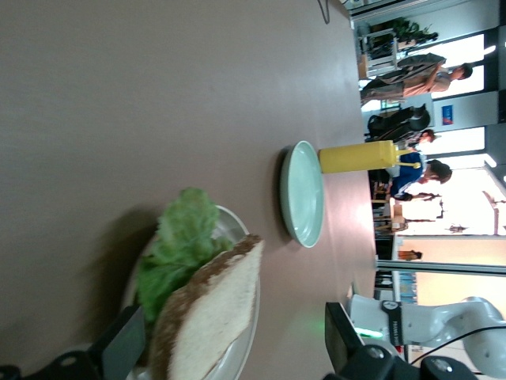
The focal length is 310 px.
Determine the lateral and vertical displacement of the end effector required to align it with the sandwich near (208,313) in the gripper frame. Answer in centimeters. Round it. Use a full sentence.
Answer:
The alignment correction needed for the sandwich near (208,313) in the gripper frame is 3 centimeters left and 4 centimeters down.
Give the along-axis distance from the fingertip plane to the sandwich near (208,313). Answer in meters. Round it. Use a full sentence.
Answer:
In the gripper's forward direction, the gap from the tips to the sandwich near (208,313) measures 0.07 meters.
